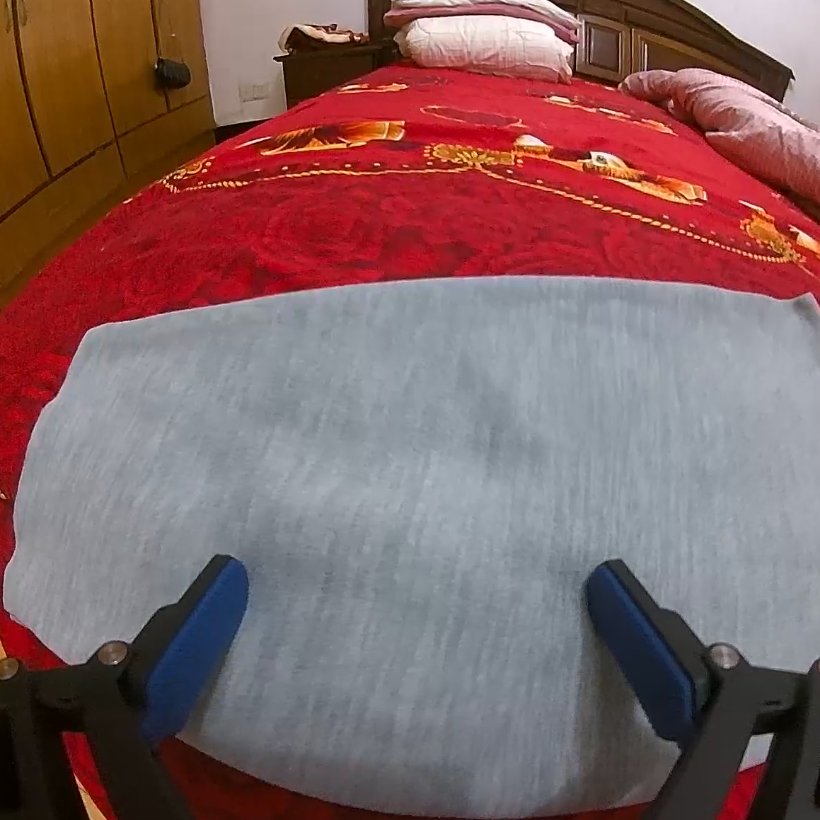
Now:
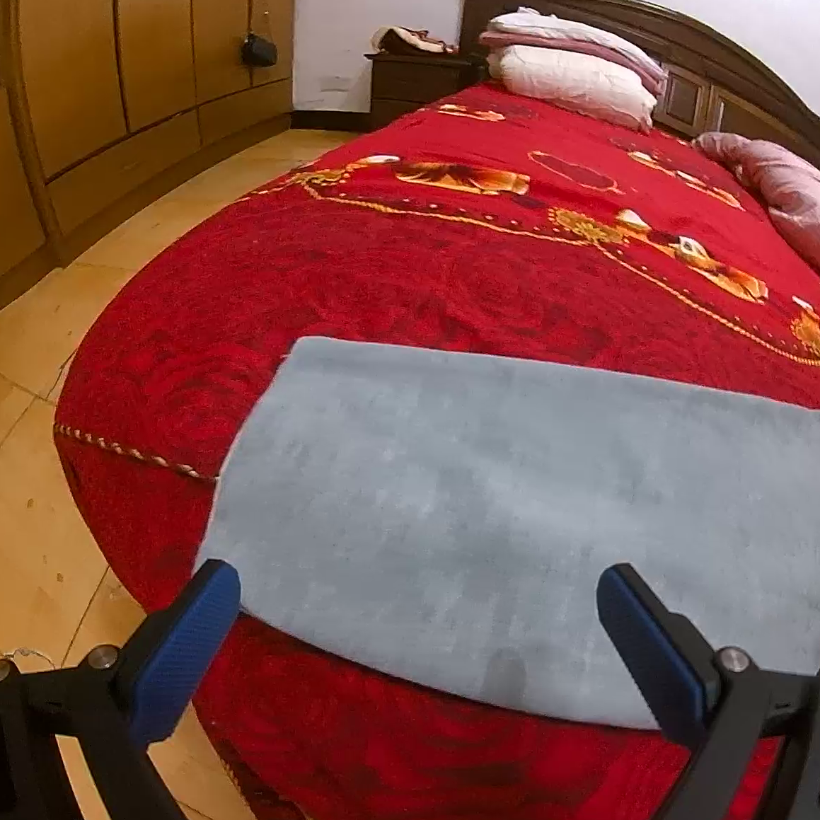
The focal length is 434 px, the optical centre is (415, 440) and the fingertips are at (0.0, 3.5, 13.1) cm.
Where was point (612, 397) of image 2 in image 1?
[457, 312]
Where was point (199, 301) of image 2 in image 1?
[38, 317]
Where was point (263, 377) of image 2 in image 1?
[61, 379]
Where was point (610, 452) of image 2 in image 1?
[454, 388]
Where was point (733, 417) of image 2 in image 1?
[662, 316]
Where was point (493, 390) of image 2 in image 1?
[284, 336]
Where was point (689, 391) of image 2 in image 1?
[584, 286]
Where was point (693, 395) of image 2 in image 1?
[592, 290]
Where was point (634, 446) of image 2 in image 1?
[494, 373]
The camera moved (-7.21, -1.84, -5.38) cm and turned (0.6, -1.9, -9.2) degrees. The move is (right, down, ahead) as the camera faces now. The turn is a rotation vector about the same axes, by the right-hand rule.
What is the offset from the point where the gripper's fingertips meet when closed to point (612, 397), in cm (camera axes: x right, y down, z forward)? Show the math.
Same point in image 1: (457, 312)
Lens distortion: too large to triangulate
Depth ≈ 20.0 cm
Right of the camera ≈ 9.8 cm
Down from the camera ≈ -2.1 cm
Offset = (right, down, depth) − fingertips = (9.8, -2.1, 20.0) − (0.0, 3.5, 13.1) = (9.8, -5.6, 6.9) cm
Would the fingertips close on that exact spot? no
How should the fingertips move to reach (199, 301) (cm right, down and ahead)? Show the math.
Same point in image 1: (38, 317)
Lens distortion: too large to triangulate
Depth ≈ 24.6 cm
Right of the camera ≈ -14.0 cm
Down from the camera ≈ -9.0 cm
Offset = (right, down, depth) − fingertips = (-14.0, -9.0, 24.6) − (0.0, 3.5, 13.1) = (-14.0, -12.5, 11.5) cm
Would the fingertips close on that exact spot? no
